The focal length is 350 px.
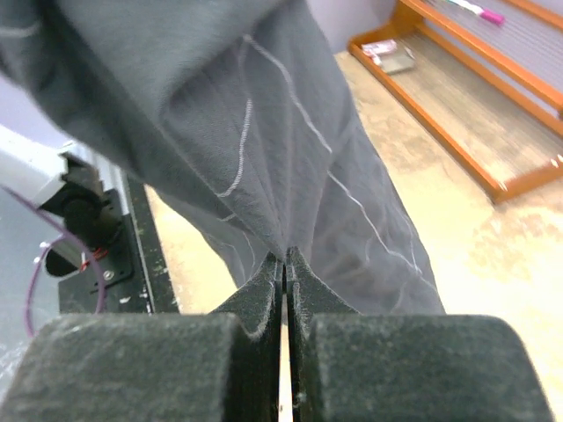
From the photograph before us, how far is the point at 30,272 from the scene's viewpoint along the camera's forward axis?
56.2cm

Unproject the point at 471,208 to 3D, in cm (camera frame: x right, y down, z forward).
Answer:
(27.8, -1.0, 51.9)

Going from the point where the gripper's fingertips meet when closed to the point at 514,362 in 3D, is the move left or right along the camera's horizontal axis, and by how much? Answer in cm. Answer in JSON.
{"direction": "right", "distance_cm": 2.2}

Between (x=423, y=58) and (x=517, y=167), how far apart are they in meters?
0.338

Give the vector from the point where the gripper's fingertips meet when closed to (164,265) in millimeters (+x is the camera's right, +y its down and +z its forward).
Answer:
(-191, 63, 392)

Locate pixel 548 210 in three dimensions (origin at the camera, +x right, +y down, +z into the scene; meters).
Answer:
(0.382, -0.008, 0.499)

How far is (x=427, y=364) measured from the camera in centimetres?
3.2

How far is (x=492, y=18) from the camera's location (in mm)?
523

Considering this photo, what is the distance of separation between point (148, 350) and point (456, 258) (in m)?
0.511

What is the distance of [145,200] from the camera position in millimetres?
630

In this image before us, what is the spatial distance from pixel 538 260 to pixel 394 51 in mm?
526

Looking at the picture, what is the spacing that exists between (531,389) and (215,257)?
0.526m

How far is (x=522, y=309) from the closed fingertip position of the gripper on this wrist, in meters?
0.417

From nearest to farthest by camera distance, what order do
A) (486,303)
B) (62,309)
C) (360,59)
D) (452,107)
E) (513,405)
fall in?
(513,405), (486,303), (62,309), (452,107), (360,59)

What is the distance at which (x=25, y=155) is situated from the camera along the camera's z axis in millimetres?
413

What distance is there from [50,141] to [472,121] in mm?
840

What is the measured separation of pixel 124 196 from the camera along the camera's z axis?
0.642 metres

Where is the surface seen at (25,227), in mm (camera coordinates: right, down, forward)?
(-483, 21, 628)

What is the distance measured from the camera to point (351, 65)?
2.537 ft

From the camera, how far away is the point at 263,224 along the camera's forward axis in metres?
0.131

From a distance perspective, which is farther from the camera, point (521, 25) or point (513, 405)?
point (521, 25)

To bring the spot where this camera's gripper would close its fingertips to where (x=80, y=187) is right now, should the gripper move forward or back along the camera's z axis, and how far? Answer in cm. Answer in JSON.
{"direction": "forward", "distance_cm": 31.7}

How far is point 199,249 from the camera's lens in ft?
1.801

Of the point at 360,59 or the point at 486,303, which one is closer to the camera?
the point at 486,303

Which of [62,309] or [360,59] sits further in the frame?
[360,59]

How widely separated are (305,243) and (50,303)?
20.87 inches

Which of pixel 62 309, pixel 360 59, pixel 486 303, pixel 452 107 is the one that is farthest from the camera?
pixel 360 59
